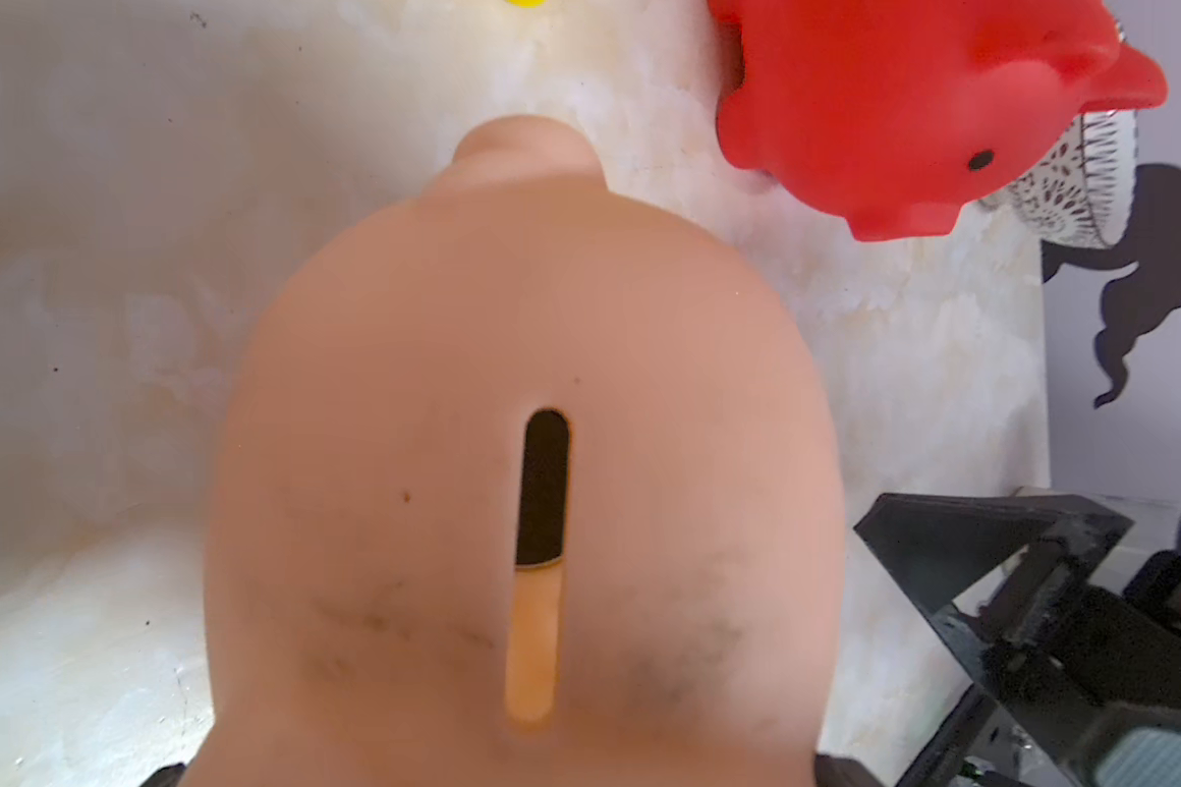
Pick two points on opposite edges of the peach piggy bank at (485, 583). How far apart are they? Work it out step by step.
True size: about 7.5 cm
Opposite edges: (203, 578), (840, 591)
Size in the image = sqrt((840 - 203)^2 + (591 - 578)^2) = 637 px
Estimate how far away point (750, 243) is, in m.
0.274
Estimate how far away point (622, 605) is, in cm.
7.3
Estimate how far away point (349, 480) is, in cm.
7.4
